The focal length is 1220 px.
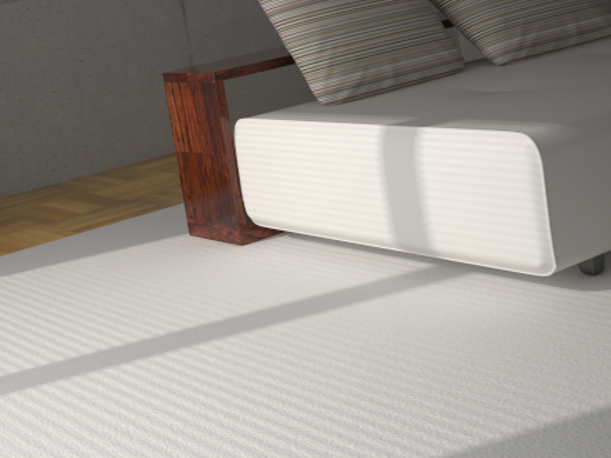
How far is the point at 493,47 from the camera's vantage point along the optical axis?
5.18 m

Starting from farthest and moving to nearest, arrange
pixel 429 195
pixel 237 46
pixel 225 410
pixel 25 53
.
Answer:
pixel 237 46
pixel 25 53
pixel 429 195
pixel 225 410

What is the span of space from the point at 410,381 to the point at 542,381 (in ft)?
1.12

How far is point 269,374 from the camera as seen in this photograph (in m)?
3.49

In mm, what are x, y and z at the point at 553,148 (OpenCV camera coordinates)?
(727, -241, 3667)

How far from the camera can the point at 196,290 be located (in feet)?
14.5

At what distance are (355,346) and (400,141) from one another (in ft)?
2.63

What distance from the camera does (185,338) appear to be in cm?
390

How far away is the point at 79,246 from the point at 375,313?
1.93 metres

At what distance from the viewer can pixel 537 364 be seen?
329 centimetres

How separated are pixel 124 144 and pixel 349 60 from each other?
9.14 ft

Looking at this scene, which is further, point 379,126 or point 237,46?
point 237,46

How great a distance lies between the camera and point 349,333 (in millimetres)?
3739

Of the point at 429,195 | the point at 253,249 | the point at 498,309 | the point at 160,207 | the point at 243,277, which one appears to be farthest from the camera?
the point at 160,207

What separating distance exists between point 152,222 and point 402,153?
1879 mm

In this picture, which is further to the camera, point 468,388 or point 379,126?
point 379,126

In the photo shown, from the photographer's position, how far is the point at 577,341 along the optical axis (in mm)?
3422

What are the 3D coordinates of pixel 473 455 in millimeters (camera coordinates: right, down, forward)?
(370, 501, 2815)

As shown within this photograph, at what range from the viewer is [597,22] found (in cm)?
547

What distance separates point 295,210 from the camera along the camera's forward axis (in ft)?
15.2

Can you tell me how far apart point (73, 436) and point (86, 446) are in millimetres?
88

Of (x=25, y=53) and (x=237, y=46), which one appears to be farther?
(x=237, y=46)

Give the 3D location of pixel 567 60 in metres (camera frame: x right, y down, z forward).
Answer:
(1.07, -0.70, 5.08)
